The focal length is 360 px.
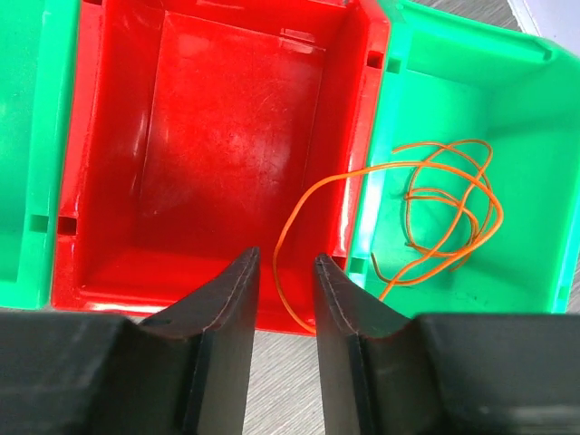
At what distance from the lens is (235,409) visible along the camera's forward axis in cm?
8.7

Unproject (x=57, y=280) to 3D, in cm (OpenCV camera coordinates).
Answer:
(-9.3, 2.5, 13.9)

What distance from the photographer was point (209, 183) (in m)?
0.218

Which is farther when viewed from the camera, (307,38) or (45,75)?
(307,38)

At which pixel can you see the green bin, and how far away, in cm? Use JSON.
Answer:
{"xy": [507, 109], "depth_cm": 22.5}

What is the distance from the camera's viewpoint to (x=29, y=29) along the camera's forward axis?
0.193 metres

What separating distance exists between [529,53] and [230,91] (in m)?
0.173

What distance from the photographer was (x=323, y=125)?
0.644 ft

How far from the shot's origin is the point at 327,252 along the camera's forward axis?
0.515 ft

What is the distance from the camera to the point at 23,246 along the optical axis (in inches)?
5.34

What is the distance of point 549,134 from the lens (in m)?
0.193

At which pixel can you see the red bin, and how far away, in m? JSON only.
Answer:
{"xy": [227, 119], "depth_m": 0.215}

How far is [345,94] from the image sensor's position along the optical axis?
0.163 metres

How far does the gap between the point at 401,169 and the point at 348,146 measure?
0.317 ft

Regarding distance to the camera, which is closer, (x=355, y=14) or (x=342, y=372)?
(x=342, y=372)

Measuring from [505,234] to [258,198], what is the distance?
5.96 inches

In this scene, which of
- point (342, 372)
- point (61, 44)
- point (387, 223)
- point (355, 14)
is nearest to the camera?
point (342, 372)

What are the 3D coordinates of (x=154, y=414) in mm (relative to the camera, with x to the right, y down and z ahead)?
(-18, 25, 45)

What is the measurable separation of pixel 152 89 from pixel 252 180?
7.8cm
